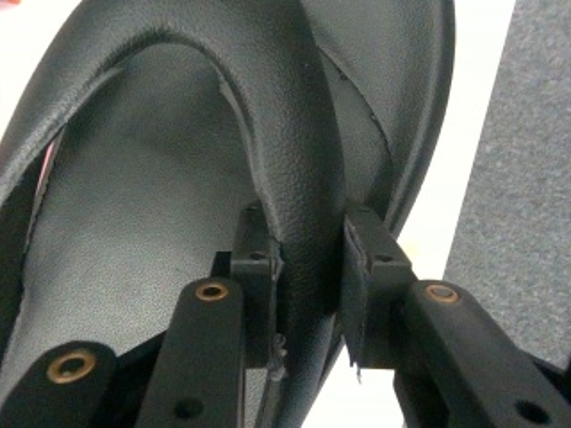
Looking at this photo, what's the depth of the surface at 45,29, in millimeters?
Depth: 240 mm.
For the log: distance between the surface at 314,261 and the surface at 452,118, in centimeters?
~23.6 cm
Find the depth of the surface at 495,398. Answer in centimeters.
Maybe 4.9 cm.
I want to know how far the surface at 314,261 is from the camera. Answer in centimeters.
Its depth is about 8.8 cm.
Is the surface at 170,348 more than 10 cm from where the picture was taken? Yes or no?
No.
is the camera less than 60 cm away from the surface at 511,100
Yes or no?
No.
